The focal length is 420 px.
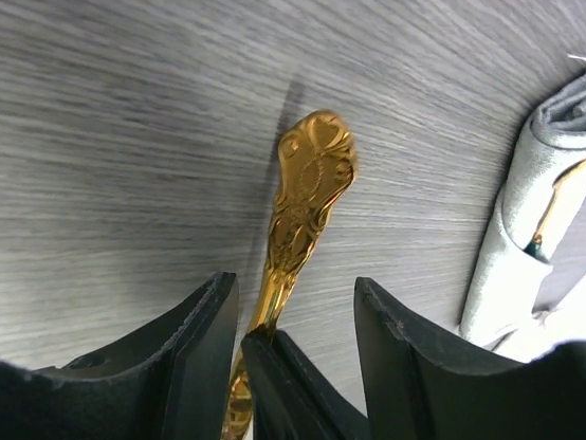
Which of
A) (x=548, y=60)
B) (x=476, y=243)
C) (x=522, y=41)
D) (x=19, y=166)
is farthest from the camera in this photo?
(x=476, y=243)

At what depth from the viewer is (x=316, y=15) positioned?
0.112 m

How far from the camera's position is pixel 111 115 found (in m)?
0.098

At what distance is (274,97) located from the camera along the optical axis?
0.398 ft

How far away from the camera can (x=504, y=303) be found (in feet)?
1.112

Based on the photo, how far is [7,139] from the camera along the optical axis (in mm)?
89

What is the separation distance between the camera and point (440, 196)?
21.6cm

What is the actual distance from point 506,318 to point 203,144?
35.9 centimetres

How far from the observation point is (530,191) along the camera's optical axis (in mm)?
229

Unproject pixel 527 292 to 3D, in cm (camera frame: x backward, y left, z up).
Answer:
(-34.7, -20.1, -6.2)

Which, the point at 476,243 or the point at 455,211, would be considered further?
the point at 476,243

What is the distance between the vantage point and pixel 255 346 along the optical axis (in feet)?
0.543

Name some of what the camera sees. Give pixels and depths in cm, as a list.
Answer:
- shiny gold spoon (308, 184): 13.5 cm
- narrow case (519, 238): 26.6 cm

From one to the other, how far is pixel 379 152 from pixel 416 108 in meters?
0.022

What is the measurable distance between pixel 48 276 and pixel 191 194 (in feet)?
0.147

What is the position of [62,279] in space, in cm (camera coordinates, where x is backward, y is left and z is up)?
(-11.7, 6.5, -1.7)

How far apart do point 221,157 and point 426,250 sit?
6.48 inches

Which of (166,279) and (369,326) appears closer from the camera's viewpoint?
(369,326)
